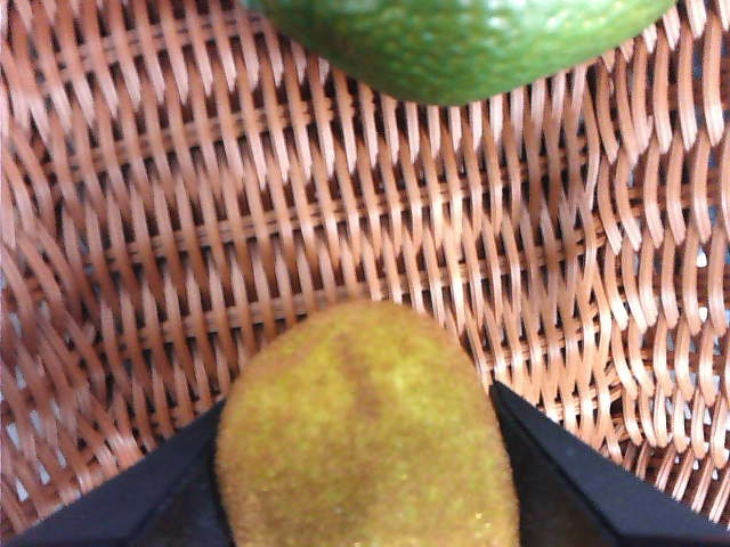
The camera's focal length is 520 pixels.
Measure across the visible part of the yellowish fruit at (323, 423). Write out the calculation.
Real size ~ 4.9 cm
Edge pixels: (220, 423), (497, 423)
Size in pixels = 497 - 220 = 277 px
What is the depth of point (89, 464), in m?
0.129
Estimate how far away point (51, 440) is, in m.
0.123
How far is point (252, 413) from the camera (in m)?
0.088
